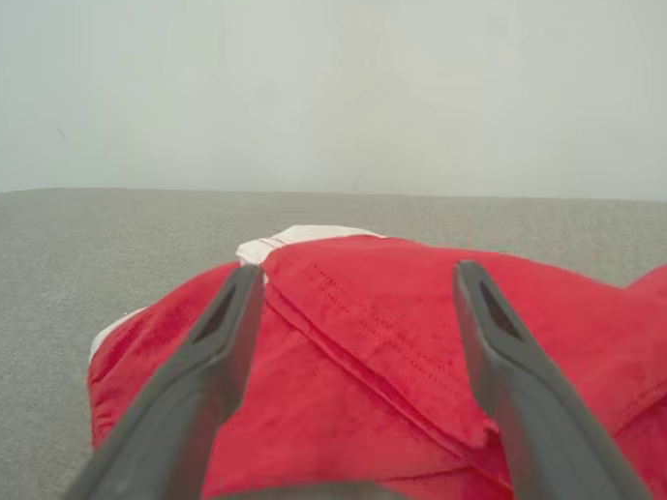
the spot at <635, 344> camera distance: 14.7 centimeters
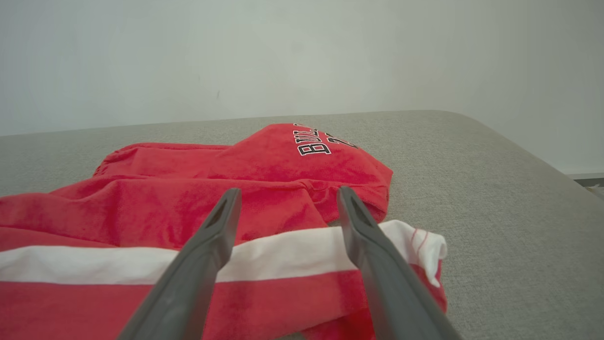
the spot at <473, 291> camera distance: 15.0 centimeters
